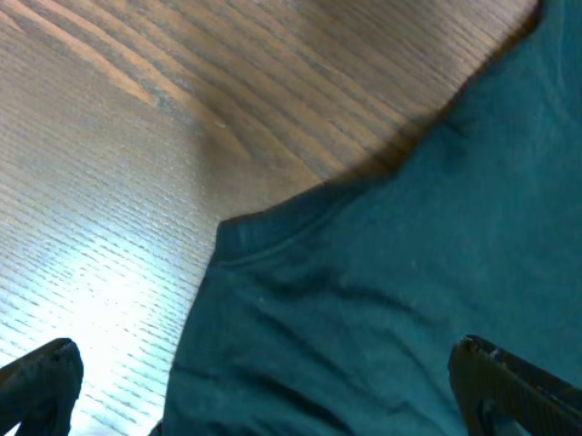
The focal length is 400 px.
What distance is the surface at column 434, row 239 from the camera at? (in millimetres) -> Around 253 millimetres.
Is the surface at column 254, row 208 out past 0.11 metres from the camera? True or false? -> True.
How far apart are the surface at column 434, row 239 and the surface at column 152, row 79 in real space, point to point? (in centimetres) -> Around 19.3 centimetres.
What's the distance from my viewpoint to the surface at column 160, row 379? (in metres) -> Around 0.227 metres.
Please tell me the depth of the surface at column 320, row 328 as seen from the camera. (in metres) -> Around 0.243 metres.
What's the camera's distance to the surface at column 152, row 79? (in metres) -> Around 0.209 metres.
